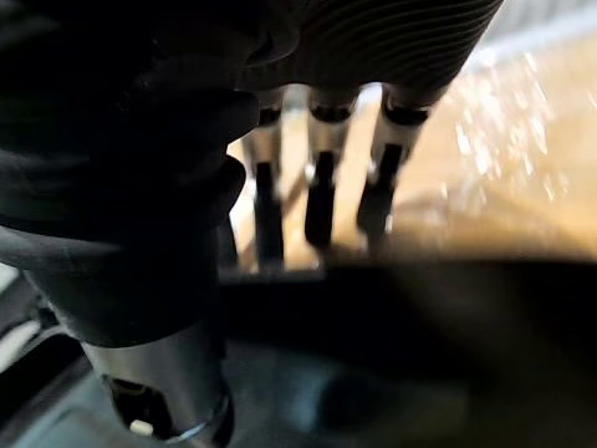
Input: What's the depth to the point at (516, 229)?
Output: 6.4 inches.
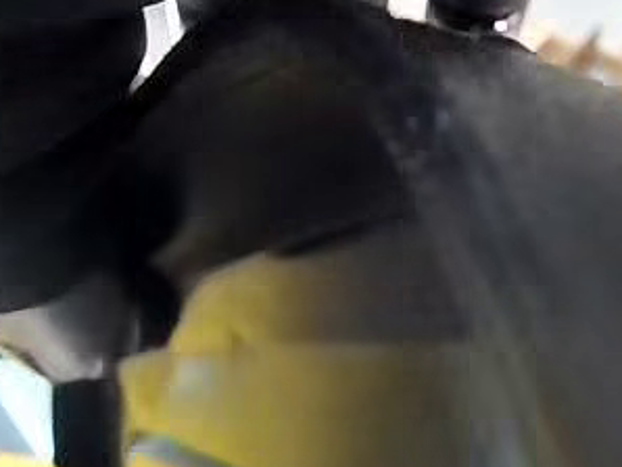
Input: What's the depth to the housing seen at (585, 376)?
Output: 1.7 inches.
